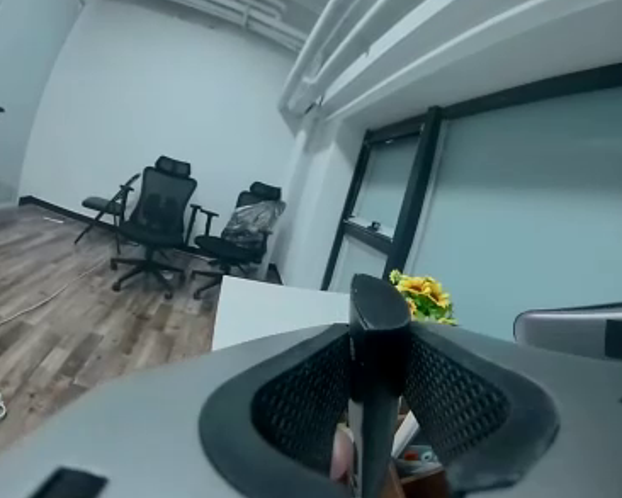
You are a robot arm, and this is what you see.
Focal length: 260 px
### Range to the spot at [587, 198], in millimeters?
539 mm

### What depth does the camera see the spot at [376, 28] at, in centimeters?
96.9 cm

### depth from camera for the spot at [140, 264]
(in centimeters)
211.7 cm

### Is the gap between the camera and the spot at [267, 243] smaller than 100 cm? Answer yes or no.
No

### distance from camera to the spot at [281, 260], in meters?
3.217 m

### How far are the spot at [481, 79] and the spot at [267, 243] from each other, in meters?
2.443 m

